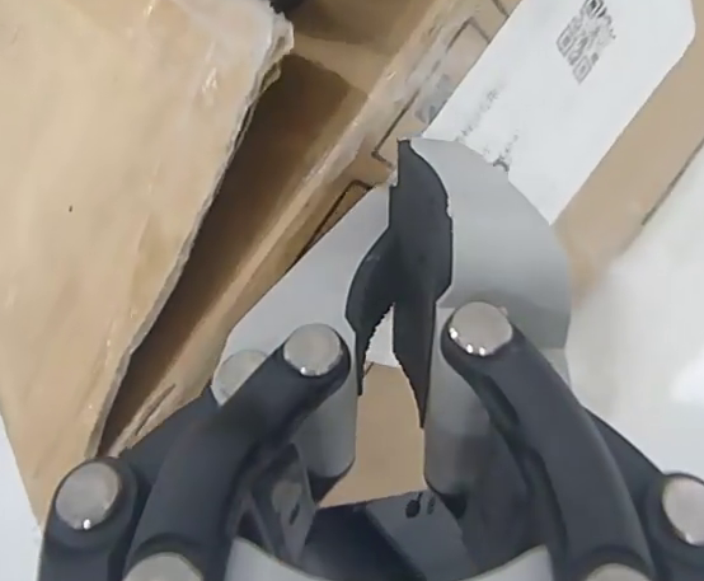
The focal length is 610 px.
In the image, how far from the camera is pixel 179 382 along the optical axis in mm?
133

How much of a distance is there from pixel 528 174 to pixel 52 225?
0.122m

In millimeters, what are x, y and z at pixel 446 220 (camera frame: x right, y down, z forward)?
(14, -11, 97)

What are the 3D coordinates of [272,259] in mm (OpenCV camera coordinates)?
(-17, -6, 126)

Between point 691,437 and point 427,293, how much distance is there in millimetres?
157

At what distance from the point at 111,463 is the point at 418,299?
0.171 feet

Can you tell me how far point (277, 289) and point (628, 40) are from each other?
0.385 feet

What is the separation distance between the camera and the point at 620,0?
13.7cm

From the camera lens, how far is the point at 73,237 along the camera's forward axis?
0.148m

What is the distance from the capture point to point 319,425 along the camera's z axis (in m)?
0.086

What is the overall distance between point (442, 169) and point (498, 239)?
0.058 ft

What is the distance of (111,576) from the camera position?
0.071 metres

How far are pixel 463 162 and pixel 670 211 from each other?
15.3cm

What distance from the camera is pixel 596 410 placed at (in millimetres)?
230

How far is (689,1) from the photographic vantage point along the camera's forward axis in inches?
6.05

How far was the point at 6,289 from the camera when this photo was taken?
0.166 meters

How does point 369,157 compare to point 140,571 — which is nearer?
point 140,571

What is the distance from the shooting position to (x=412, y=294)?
0.109 meters

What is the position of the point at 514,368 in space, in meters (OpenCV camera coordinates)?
(0.021, 0.010, 0.081)

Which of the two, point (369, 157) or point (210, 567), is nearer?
point (210, 567)
